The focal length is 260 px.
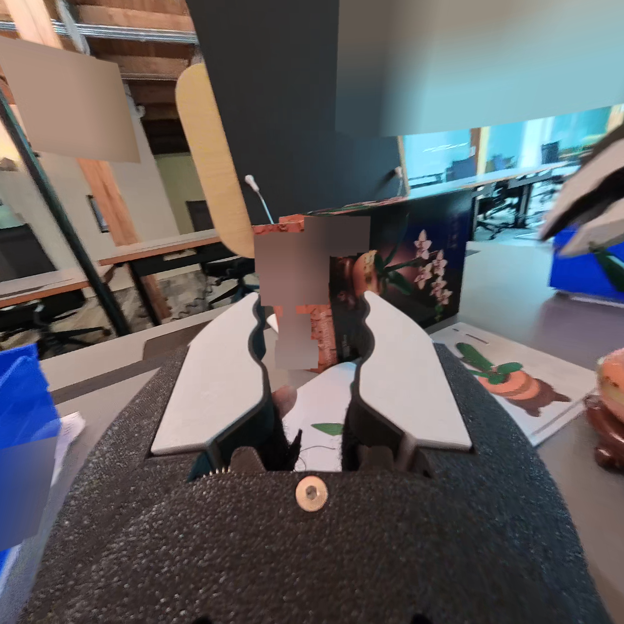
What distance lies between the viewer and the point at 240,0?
325 millimetres

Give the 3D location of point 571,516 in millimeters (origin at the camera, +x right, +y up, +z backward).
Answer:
(168, -132, -169)

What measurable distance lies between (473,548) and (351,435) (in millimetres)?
216

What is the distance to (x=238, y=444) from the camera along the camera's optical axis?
0.067 metres

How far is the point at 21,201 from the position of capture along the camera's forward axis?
4190 millimetres

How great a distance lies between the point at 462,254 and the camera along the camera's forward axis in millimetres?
384

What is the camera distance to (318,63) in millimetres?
373

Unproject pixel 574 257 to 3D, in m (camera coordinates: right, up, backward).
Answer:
(0.377, 0.078, -0.377)

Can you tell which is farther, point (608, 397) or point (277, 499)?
point (608, 397)

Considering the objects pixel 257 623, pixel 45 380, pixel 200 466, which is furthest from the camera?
pixel 45 380

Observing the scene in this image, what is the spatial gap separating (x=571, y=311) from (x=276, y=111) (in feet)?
1.679

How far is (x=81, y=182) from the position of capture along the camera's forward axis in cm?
408.8

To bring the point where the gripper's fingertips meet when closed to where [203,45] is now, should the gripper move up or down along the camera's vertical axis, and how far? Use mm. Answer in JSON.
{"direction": "up", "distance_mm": 311}

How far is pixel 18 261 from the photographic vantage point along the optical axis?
2015 mm

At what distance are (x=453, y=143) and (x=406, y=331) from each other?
6391mm

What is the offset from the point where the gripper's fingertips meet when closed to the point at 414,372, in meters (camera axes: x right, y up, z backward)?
(0.031, -0.027, 0.064)

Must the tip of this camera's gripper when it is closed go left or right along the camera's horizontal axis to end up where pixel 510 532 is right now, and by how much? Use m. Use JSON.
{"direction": "right", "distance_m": 0.036}

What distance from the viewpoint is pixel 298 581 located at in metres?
0.040

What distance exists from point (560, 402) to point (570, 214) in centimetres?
17.1

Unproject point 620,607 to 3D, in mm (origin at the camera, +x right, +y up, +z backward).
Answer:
(157, -150, -133)

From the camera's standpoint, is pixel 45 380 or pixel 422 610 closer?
pixel 422 610

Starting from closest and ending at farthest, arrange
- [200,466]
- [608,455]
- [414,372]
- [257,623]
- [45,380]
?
[257,623], [200,466], [414,372], [608,455], [45,380]

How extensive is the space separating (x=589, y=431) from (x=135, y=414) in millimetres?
326

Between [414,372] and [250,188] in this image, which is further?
[250,188]

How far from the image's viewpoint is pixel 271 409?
3.06 inches

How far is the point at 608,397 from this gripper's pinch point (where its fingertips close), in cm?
22.8

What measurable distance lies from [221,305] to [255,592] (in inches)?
108.53
